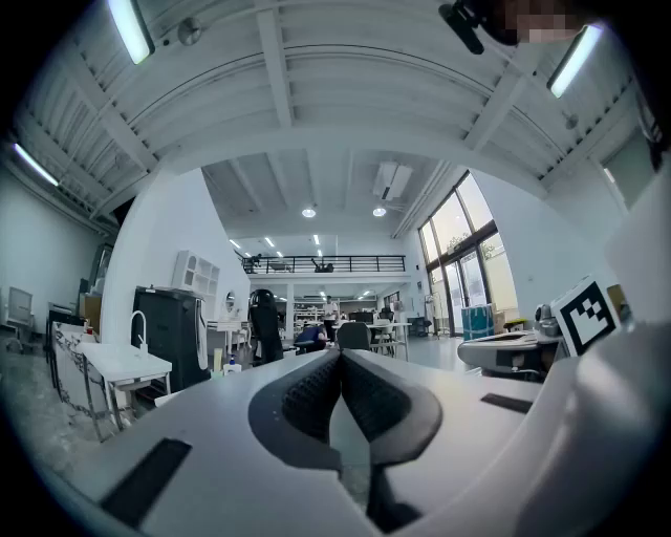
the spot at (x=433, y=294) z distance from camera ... 5.32 m.
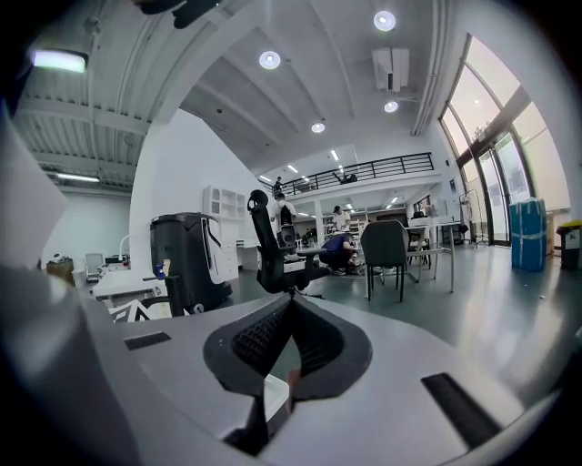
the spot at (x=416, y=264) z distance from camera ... 2.05 m.
